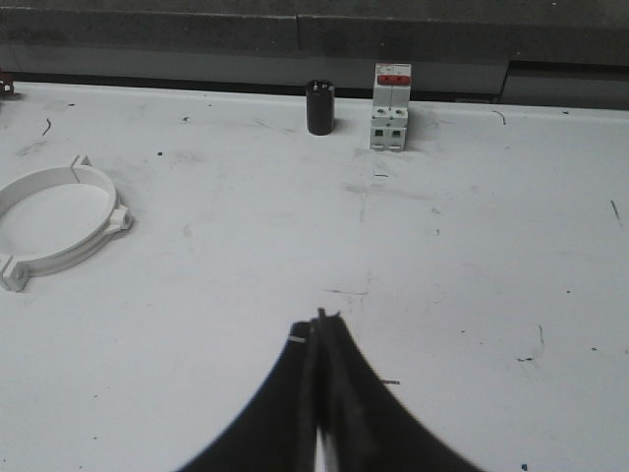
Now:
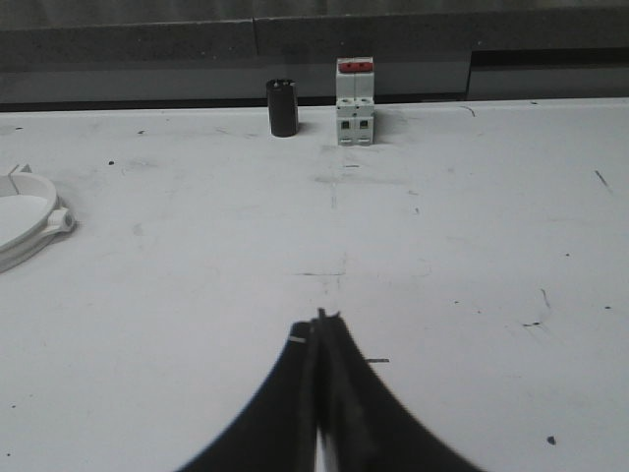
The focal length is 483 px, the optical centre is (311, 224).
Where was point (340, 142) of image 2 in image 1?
[372, 146]
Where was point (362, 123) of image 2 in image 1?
[394, 132]
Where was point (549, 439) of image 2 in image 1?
[523, 466]
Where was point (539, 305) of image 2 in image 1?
[534, 341]
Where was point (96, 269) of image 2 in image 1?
[153, 270]
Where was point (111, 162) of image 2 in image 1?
[160, 153]
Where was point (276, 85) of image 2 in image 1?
[316, 87]
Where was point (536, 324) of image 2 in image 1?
[528, 360]
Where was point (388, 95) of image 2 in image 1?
[424, 92]
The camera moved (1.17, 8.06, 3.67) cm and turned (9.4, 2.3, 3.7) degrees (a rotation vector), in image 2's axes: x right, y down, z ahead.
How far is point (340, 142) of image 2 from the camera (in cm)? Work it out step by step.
Match in image 1: (372, 146)
Lens distortion: small
Corrected for the turn = (372, 146) rotated by (-9.4, -2.3, -3.7) degrees = (349, 223)
Disparity in y = 223 - 142 = 81 px
Pixels from centre = 223 - 224 = -1 px
Depth = (focal length × move down - pixels from centre × move ahead) / disparity = (483 × 8.06 - (-1) × 3.67) / 81 = (3892.98 - (-3.67)) / 81 = 3896.65 / 81 = 48.1 cm
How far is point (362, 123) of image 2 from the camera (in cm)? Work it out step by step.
Match in image 1: (394, 132)
Lens distortion: small
Corrected for the turn = (394, 132) rotated by (-9.4, -2.3, -3.7) degrees = (369, 208)
Disparity in y = 208 - 123 = 85 px
Pixels from centre = 208 - 224 = -16 px
Depth = (focal length × move down - pixels from centre × move ahead) / disparity = (483 × 8.06 - (-16) × 3.67) / 85 = (3892.98 - (-58.72)) / 85 = 3951.7 / 85 = 46.5 cm
